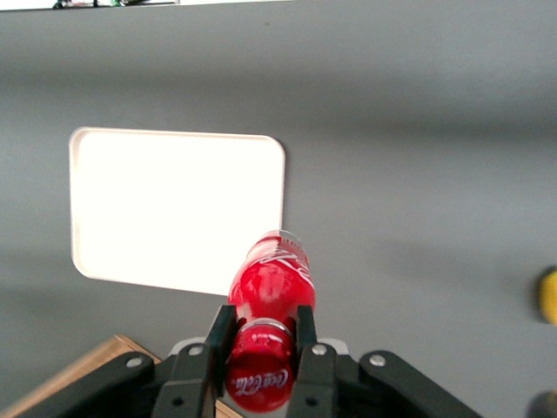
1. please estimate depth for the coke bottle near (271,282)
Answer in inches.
~6.2 in.
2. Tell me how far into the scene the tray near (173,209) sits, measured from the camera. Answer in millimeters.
~563 mm.
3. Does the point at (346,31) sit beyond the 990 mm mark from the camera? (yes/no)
No.
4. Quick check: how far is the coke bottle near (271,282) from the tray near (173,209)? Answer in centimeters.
~44.6 cm.
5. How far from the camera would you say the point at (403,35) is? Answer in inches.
~18.8 in.
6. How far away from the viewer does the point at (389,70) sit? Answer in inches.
~19.1 in.
